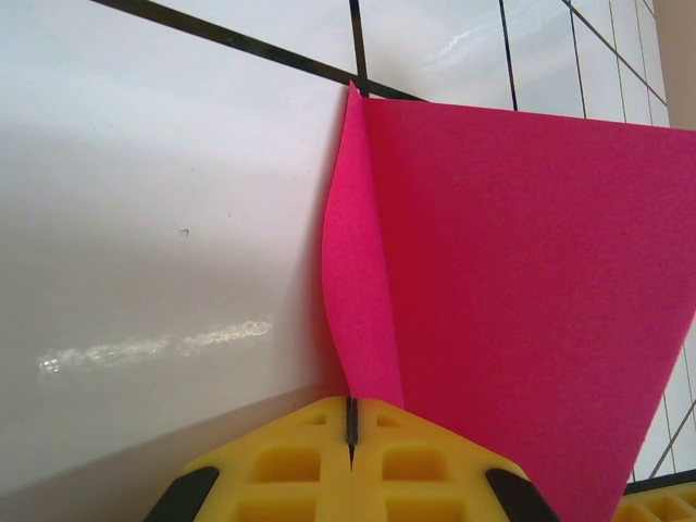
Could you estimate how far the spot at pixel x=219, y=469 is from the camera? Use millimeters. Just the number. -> 64
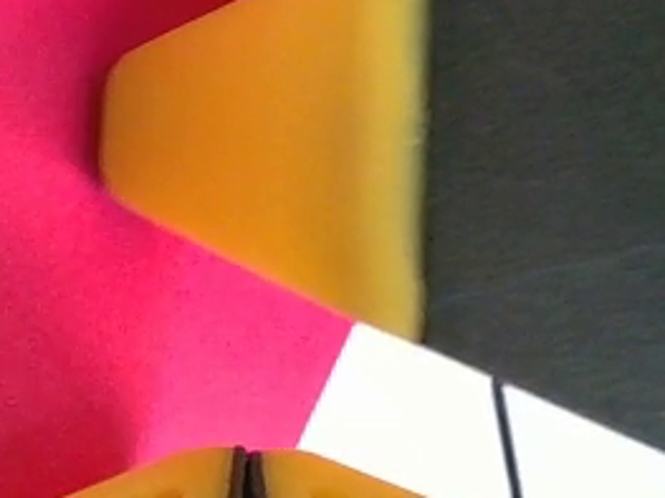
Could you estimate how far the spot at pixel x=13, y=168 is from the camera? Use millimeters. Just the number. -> 98
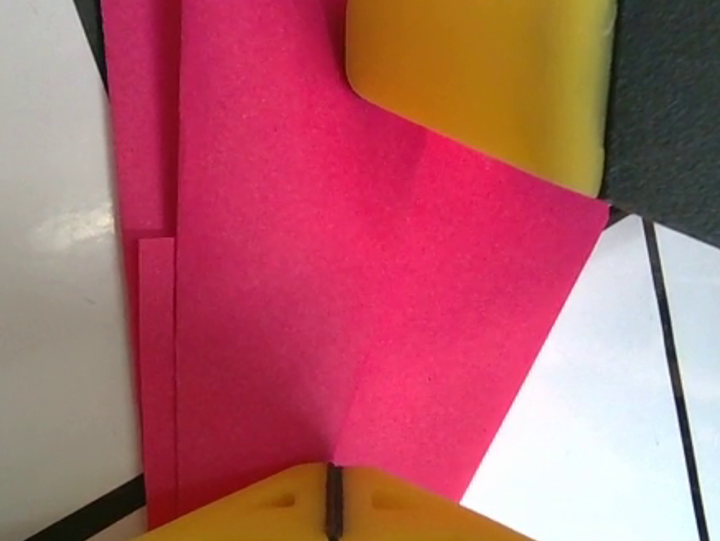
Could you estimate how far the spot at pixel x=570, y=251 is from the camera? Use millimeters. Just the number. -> 125
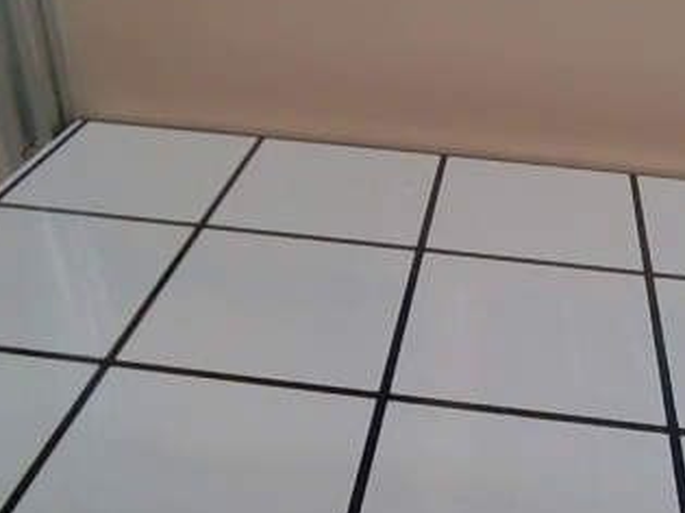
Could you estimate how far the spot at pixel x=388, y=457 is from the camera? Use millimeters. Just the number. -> 271
